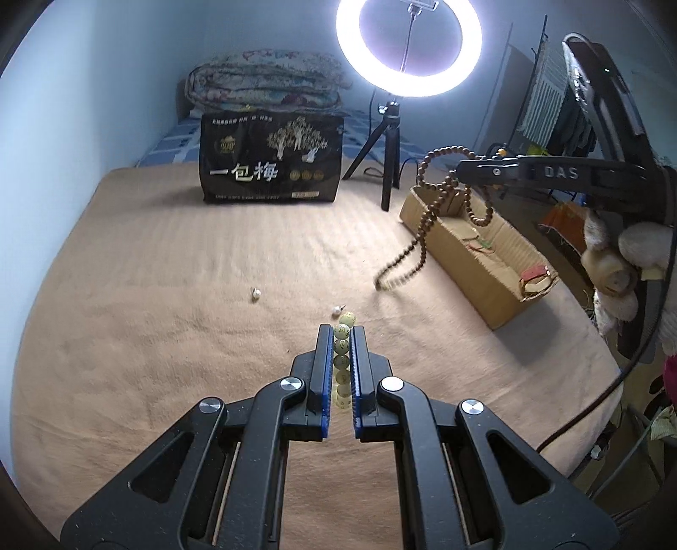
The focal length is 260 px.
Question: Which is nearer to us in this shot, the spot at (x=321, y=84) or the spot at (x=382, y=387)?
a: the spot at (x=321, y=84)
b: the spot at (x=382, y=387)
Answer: b

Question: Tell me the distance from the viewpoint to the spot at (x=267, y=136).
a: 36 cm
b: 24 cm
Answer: a

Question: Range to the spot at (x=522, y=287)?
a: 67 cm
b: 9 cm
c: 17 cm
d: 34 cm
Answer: d

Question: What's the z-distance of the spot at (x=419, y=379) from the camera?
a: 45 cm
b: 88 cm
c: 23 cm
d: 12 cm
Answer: c

